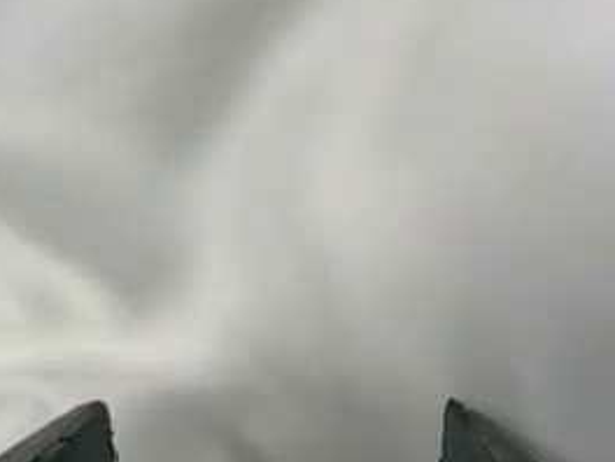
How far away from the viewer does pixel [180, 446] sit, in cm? 16.0 cm.
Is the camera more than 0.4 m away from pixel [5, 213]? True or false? False.
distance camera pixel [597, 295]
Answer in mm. 143 mm.
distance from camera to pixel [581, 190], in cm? 14.5 cm.
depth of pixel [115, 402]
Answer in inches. 6.4 in.
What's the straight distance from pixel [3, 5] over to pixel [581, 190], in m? 0.102 m.
